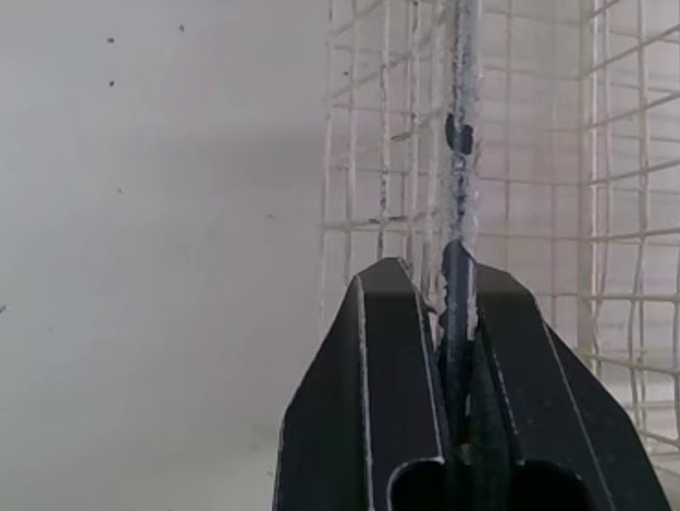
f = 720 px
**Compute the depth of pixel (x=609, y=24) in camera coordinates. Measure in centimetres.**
Pixel (x=609, y=24) sits about 18.7 centimetres away.

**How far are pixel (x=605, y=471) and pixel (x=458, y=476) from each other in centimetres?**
Straight line: 1.4 centimetres.

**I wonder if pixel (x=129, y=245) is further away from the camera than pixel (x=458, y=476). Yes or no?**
yes

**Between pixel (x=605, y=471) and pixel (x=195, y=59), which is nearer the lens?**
That's pixel (x=605, y=471).

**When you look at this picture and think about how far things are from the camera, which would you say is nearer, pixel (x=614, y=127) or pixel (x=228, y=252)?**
That's pixel (x=228, y=252).

